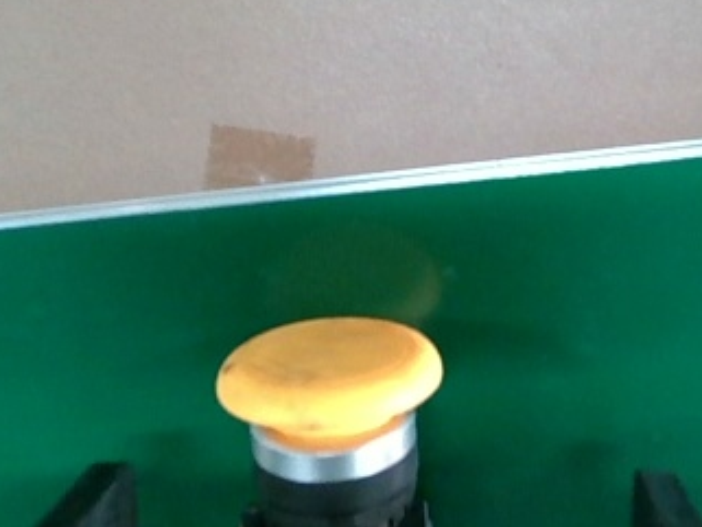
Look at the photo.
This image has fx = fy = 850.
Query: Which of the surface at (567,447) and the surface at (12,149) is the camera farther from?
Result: The surface at (12,149) lies farther out.
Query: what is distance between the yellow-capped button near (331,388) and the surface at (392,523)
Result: About 26 millimeters.
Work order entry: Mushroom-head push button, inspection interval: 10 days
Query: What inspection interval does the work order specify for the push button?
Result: 10 days
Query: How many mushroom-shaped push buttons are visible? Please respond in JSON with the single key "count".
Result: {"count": 1}
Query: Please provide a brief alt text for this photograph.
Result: Mushroom-shaped push button before a green panel
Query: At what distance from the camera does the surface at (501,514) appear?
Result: Maybe 173 millimeters.
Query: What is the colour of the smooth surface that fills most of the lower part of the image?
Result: Green
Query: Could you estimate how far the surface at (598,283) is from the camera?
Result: I'd estimate 162 millimeters.
